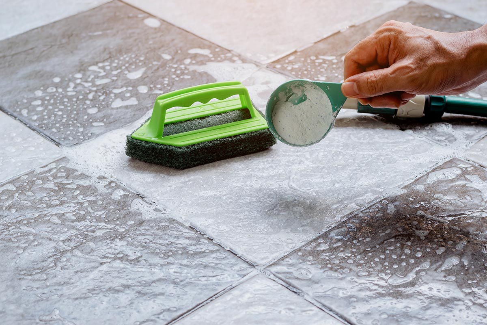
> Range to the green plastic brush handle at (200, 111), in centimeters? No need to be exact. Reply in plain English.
The green plastic brush handle at (200, 111) is at a depth of 82 cm.
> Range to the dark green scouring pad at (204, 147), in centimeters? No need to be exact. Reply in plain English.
The dark green scouring pad at (204, 147) is at a depth of 77 cm.
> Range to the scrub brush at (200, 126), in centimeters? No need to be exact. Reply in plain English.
The scrub brush at (200, 126) is at a depth of 80 cm.
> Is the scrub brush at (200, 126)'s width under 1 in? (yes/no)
no
